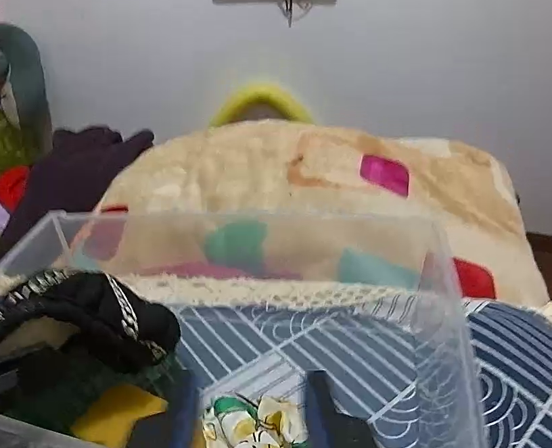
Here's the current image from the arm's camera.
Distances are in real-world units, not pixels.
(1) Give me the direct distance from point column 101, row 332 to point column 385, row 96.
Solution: About 1.40 m.
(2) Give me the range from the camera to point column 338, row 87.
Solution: About 1.40 m.
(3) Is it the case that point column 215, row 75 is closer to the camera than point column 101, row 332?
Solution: No.
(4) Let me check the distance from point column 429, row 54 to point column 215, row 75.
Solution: About 0.75 m.
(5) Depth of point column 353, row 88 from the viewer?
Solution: About 1.39 m.
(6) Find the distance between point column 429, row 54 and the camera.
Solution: About 1.28 m.
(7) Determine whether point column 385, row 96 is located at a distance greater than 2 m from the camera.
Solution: No.
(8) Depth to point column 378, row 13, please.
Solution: About 1.24 m.
